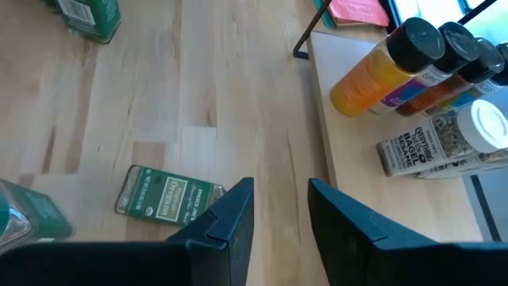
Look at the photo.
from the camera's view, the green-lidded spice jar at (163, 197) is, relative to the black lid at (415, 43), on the left.
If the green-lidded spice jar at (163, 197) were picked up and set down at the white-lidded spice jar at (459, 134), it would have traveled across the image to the right.
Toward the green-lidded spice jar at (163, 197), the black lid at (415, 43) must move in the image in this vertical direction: down.
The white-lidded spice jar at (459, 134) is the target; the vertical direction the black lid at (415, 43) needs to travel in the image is down.
